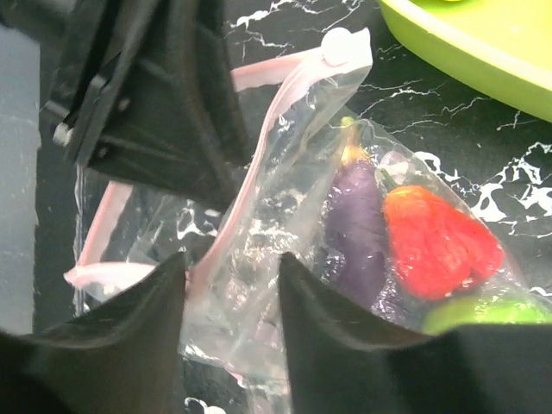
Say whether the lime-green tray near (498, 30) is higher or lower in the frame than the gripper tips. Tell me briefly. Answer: In the frame, the lime-green tray near (498, 30) appears higher than the gripper tips.
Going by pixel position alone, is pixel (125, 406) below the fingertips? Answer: Yes.
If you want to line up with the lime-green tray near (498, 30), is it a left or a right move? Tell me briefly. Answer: My answer: right.
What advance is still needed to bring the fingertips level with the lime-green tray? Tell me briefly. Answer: Close to 196 mm.
